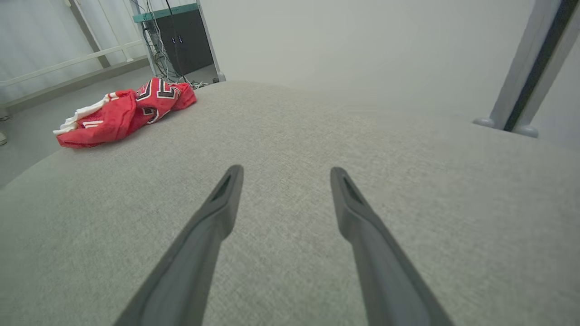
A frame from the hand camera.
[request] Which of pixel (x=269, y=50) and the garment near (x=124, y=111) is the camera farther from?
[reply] pixel (x=269, y=50)
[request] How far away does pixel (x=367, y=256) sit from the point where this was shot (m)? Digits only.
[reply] 0.068
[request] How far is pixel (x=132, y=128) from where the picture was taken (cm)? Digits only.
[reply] 32.2
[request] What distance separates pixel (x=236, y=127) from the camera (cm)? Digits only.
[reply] 29.8
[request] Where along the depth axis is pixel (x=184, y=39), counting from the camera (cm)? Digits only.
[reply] 157.0
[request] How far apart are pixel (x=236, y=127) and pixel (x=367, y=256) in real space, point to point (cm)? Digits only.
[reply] 25.9
